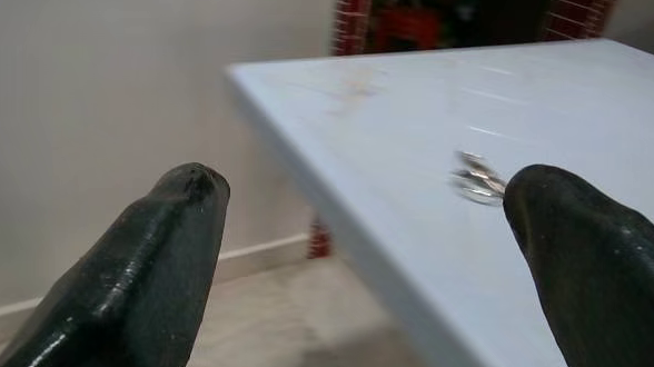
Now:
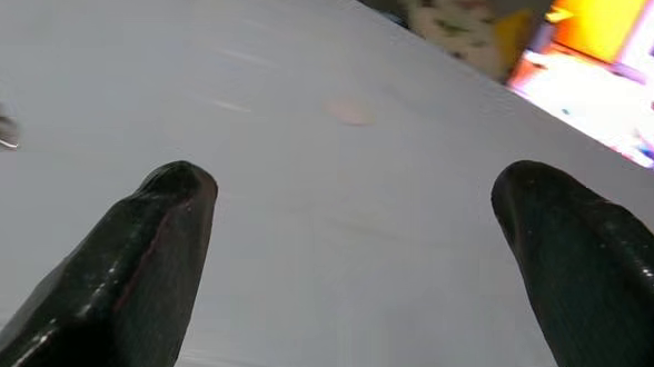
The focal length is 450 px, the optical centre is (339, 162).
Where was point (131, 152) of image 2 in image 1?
hidden
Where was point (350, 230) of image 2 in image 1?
out of view
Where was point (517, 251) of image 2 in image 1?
on the gripper
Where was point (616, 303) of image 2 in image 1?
on the gripper
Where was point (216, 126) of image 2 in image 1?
[641, 192]
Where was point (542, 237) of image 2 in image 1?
on the gripper
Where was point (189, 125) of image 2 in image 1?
[620, 191]
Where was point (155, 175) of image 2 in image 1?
on the gripper
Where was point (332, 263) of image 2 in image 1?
out of view
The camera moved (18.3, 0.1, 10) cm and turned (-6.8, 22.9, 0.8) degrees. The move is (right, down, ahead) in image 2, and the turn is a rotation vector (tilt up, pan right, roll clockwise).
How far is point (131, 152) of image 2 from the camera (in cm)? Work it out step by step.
Match in image 1: hidden, so can't triangulate
Estimated depth ≈ 29.0 cm
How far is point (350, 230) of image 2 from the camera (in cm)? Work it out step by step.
Match in image 1: out of view, so can't triangulate
Estimated depth ≈ 30.1 cm
